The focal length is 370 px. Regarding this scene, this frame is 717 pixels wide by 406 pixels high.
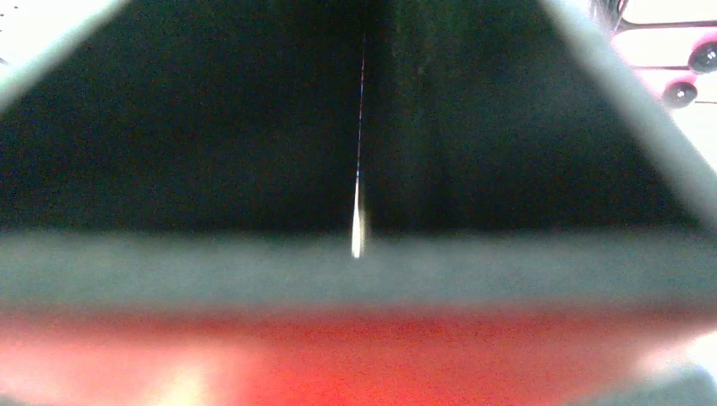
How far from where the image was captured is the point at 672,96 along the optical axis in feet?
1.392
